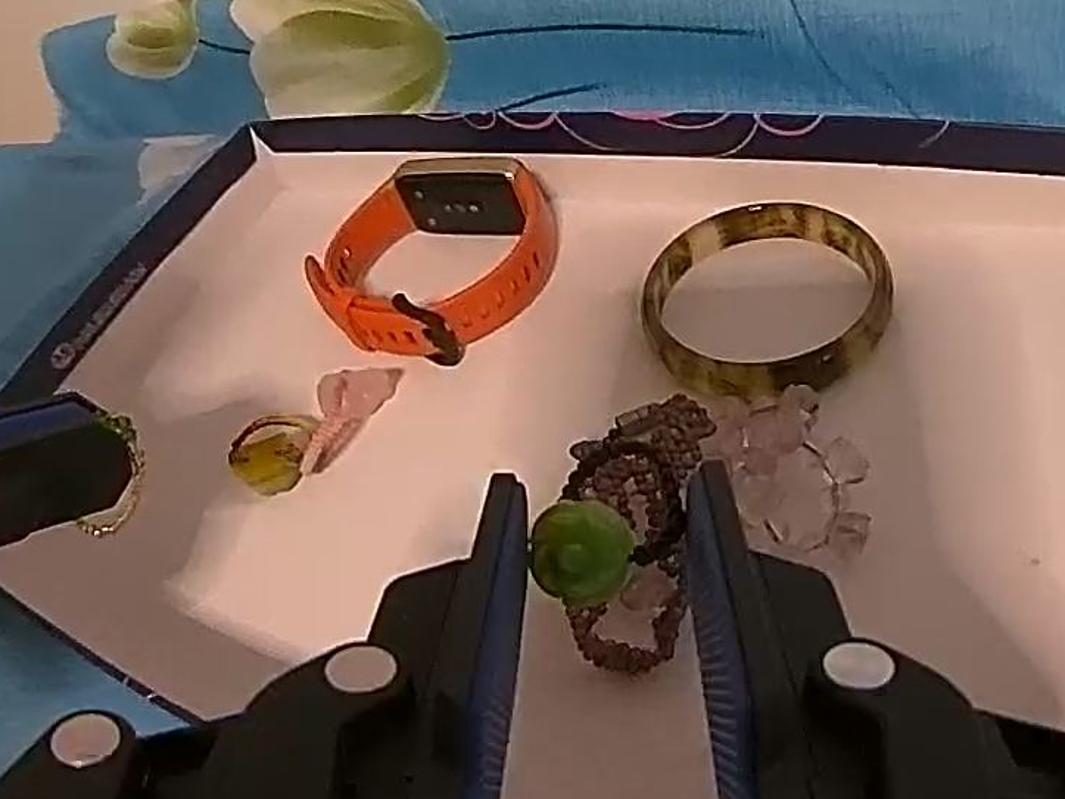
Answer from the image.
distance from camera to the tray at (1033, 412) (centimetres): 17.9
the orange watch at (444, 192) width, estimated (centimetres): 6.8
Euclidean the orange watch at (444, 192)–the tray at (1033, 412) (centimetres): 17.2
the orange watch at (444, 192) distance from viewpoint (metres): 0.263
